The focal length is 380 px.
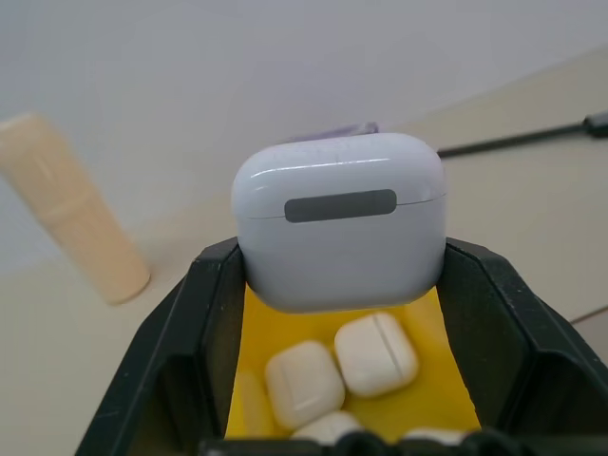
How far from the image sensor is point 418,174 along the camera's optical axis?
8.0cm

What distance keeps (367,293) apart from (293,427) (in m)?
0.131

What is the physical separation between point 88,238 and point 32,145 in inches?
3.38

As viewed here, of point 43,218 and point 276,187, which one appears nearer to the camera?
point 276,187

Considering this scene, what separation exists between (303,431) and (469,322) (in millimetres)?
136

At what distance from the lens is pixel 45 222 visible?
304 mm

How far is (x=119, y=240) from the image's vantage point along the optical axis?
356 millimetres

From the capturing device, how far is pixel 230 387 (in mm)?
74

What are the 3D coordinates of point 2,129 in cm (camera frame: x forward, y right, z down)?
(27.9, -22.8, -7.7)

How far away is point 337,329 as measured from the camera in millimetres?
223

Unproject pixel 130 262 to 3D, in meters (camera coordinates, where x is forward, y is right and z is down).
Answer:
(0.366, -0.170, 0.031)

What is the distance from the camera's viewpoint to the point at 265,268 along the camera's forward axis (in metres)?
0.089

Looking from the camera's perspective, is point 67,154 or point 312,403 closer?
point 312,403

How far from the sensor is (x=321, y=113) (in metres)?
0.481

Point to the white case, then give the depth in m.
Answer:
[340, 233], 0.085 m

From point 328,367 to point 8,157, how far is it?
283 millimetres

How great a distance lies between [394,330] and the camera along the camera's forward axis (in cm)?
21.0

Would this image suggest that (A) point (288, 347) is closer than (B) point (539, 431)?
No
